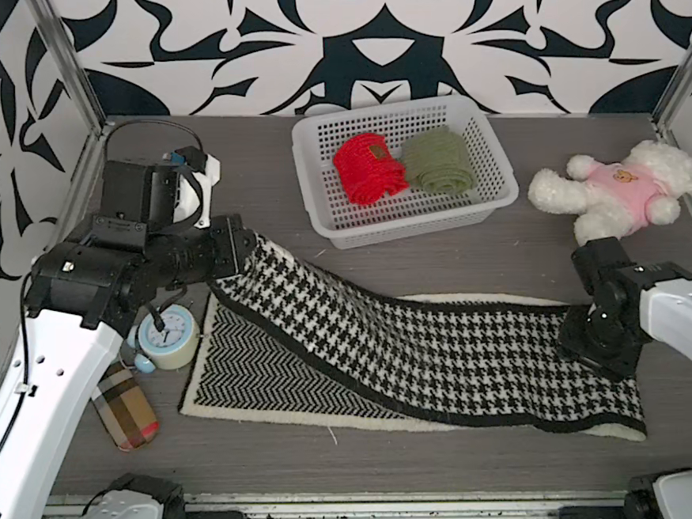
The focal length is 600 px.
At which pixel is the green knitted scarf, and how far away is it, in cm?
(439, 161), 106.1 cm
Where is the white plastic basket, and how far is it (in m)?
(414, 210), 1.077 m
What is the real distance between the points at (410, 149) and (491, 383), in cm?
45.6
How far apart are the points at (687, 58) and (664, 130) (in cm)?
18.1
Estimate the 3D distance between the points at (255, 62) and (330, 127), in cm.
21.1
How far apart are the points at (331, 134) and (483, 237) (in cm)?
32.8
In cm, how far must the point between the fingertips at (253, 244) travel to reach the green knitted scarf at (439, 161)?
44.2
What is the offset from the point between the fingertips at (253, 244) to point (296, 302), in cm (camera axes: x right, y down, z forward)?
4.9, 7.9, 3.8
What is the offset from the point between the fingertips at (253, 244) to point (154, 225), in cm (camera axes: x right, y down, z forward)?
-5.8, -3.6, -18.3
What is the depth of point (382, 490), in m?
0.80
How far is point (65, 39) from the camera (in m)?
1.10
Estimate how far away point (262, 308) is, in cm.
76.2
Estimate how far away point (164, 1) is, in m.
1.06
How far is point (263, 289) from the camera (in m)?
0.76
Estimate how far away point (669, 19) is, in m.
1.10
